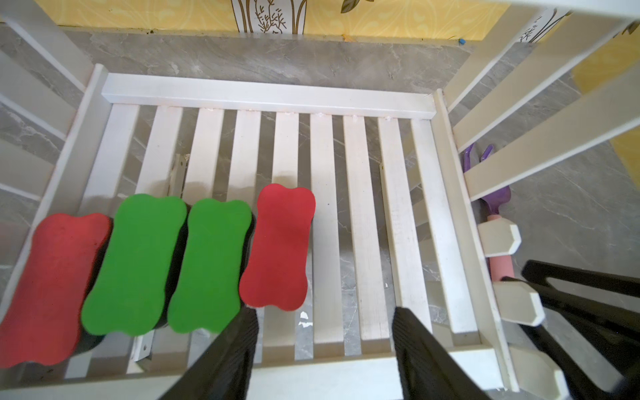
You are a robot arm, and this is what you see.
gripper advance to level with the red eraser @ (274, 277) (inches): 1.2
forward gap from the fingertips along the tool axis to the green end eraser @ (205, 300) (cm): 2.1
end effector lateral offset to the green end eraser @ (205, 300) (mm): left: 63
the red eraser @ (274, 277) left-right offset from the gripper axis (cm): left: 2.7
